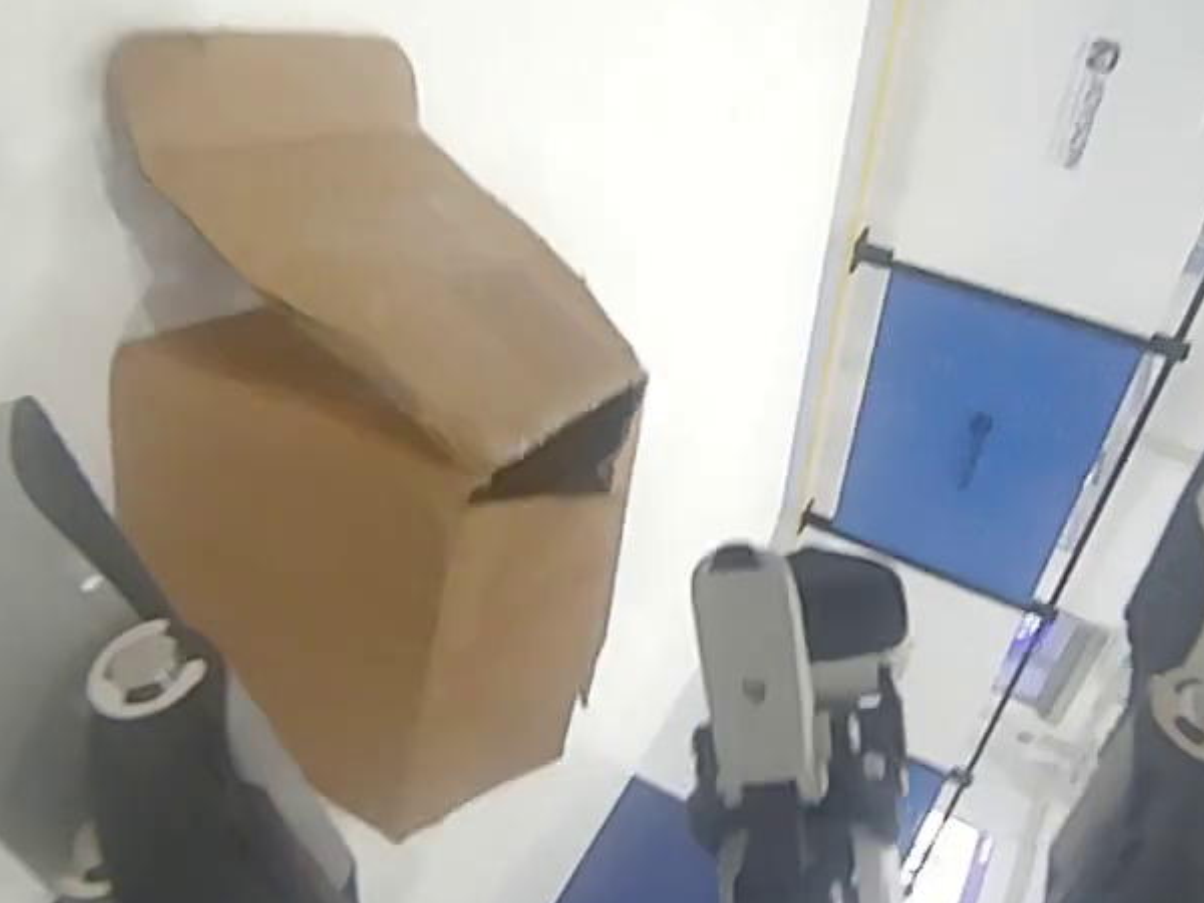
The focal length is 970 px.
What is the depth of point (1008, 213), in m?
3.353
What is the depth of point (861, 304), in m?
3.824
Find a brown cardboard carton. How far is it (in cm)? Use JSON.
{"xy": [372, 480], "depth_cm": 16.8}
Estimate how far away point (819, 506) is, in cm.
453.3
